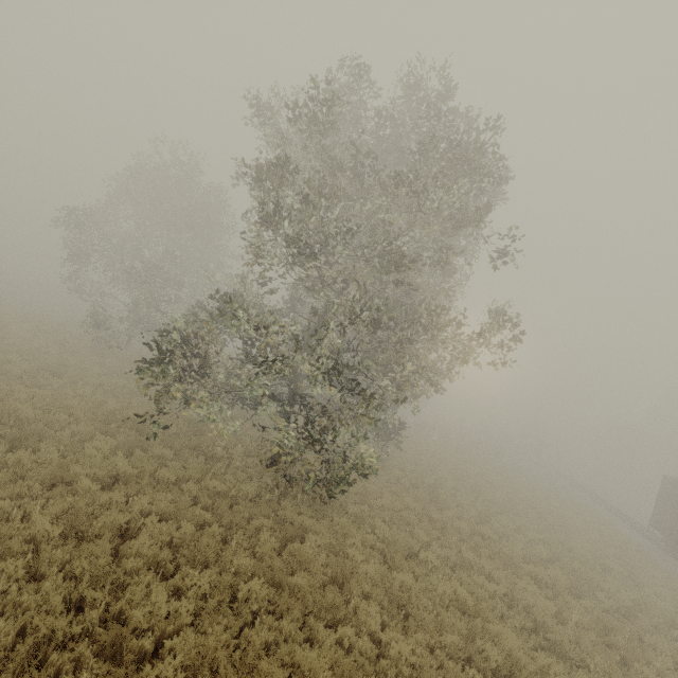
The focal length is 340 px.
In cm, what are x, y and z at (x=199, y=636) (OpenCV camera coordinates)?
(-233, 496, 566)

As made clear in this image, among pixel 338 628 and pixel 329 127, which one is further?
pixel 329 127

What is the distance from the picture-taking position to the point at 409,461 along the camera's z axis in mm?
23766

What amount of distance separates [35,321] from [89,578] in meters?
26.5

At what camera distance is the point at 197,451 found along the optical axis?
1290 cm

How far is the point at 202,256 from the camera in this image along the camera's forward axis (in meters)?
30.0

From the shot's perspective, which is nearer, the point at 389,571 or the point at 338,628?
the point at 338,628

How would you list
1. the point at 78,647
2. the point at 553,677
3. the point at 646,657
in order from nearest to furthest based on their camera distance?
the point at 78,647
the point at 553,677
the point at 646,657

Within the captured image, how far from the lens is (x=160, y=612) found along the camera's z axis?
18.5 ft

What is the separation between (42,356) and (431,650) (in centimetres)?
2074

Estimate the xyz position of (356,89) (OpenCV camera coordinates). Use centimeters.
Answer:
(56, -801, 1089)

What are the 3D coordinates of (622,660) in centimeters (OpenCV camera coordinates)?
(777, 882, 930)

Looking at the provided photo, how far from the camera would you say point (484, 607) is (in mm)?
8703

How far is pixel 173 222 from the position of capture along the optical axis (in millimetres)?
24516

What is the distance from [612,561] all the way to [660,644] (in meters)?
7.36

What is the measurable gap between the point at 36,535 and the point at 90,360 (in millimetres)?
16303

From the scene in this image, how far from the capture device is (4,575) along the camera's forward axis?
5.30 m

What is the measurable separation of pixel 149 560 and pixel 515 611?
9.72 meters

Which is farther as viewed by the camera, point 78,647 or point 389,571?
point 389,571

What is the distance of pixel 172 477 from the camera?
9930mm

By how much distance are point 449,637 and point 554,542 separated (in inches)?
542

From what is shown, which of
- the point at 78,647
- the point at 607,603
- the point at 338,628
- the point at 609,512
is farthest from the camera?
the point at 609,512
